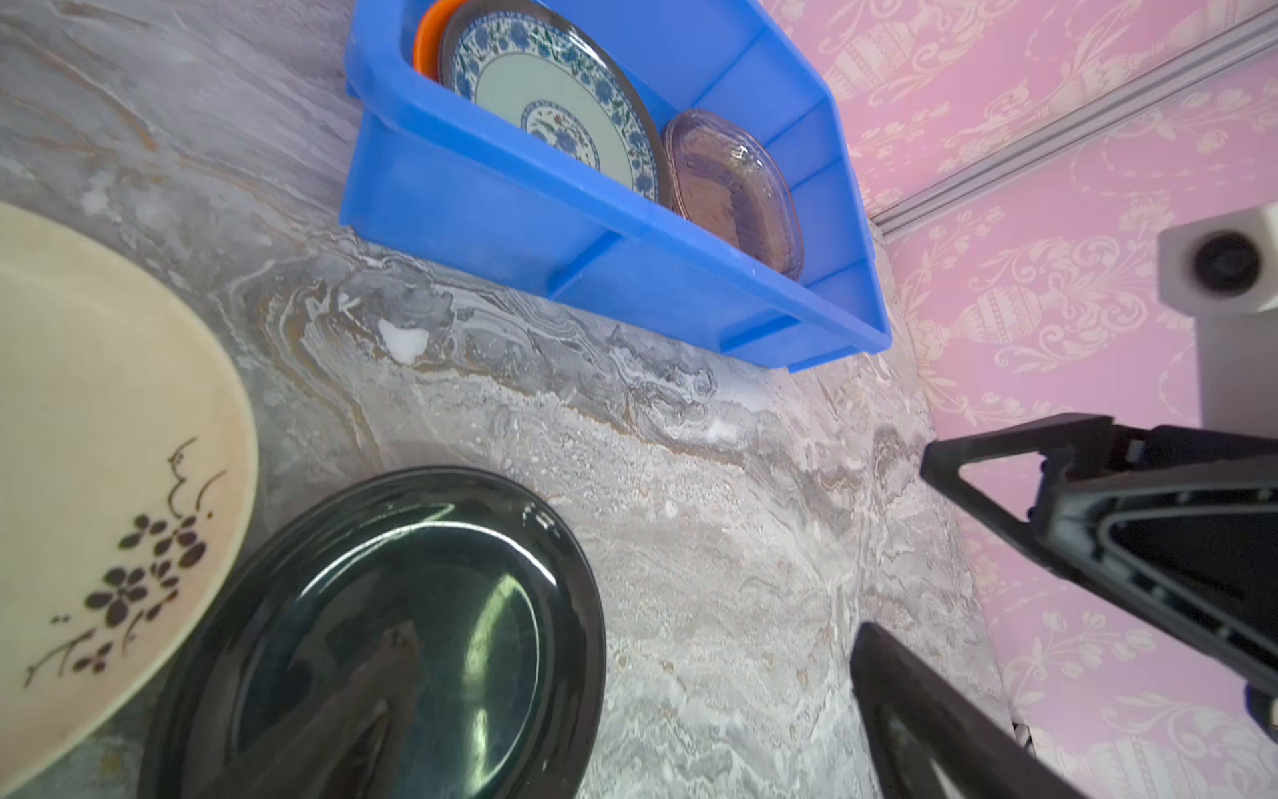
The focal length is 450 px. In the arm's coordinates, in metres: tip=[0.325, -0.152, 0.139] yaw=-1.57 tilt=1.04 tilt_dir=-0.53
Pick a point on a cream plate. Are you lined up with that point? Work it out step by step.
Cream plate: at (104, 449)
Spot straight below the gripper: (439, 615)
Offset right in the picture ≈ -0.105 m
Offset up in the picture ≈ 0.047 m
Picture right, in the arm's axes = (cos(yaw), sin(yaw)) = (cos(-1.57), sin(-1.57)) = (0.001, -1.000)
Picture up, in the arm's axes = (-sin(yaw), cos(yaw)) = (1.000, 0.001)
Move = offset right × picture right + offset up × picture up = -0.105 × (0.001, -1.000) + 0.047 × (1.000, 0.001) = (0.047, 0.105) m
New position = tip + move = (0.325, -0.152) + (0.047, 0.105) = (0.372, -0.047) m
Length of the move = √(0.047² + 0.105²) = 0.115 m
Lined up (within 0.02 m)? 0.115 ≥ 0.02, so no
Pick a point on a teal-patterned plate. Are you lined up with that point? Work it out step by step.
Teal-patterned plate: at (553, 104)
Spot straight below the gripper: (439, 615)
Offset right in the picture ≈ 0.020 m
Offset up in the picture ≈ 0.261 m
Picture right, in the arm's axes = (cos(yaw), sin(yaw)) = (cos(-1.57), sin(-1.57)) = (0.001, -1.000)
Picture up, in the arm's axes = (-sin(yaw), cos(yaw)) = (1.000, 0.001)
Move = offset right × picture right + offset up × picture up = 0.020 × (0.001, -1.000) + 0.261 × (1.000, 0.001) = (0.261, -0.020) m
New position = tip + move = (0.325, -0.152) + (0.261, -0.020) = (0.586, -0.172) m
Length of the move = √(0.261² + (-0.020)²) = 0.262 m
Lined up (within 0.02 m)? 0.262 ≥ 0.02, so no
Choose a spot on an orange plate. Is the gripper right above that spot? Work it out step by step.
Orange plate: at (429, 42)
Spot straight below the gripper: (439, 615)
Offset right in the picture ≈ -0.050 m
Offset up in the picture ≈ 0.230 m
Picture right, in the arm's axes = (cos(yaw), sin(yaw)) = (cos(-1.57), sin(-1.57)) = (0.001, -1.000)
Picture up, in the arm's axes = (-sin(yaw), cos(yaw)) = (1.000, 0.001)
Move = offset right × picture right + offset up × picture up = -0.050 × (0.001, -1.000) + 0.230 × (1.000, 0.001) = (0.230, 0.050) m
New position = tip + move = (0.325, -0.152) + (0.230, 0.050) = (0.555, -0.102) m
Length of the move = √(0.230² + 0.050²) = 0.235 m
Lined up (within 0.02 m)? 0.235 ≥ 0.02, so no
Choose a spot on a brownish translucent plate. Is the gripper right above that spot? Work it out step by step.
Brownish translucent plate: at (739, 187)
Spot straight below the gripper: (439, 615)
Offset right in the picture ≈ 0.206 m
Offset up in the picture ≈ 0.316 m
Picture right, in the arm's axes = (cos(yaw), sin(yaw)) = (cos(-1.57), sin(-1.57)) = (0.001, -1.000)
Picture up, in the arm's axes = (-sin(yaw), cos(yaw)) = (1.000, 0.001)
Move = offset right × picture right + offset up × picture up = 0.206 × (0.001, -1.000) + 0.316 × (1.000, 0.001) = (0.316, -0.206) m
New position = tip + move = (0.325, -0.152) + (0.316, -0.206) = (0.641, -0.358) m
Length of the move = √(0.316² + (-0.206)²) = 0.377 m
Lined up (within 0.02 m)? 0.377 ≥ 0.02, so no
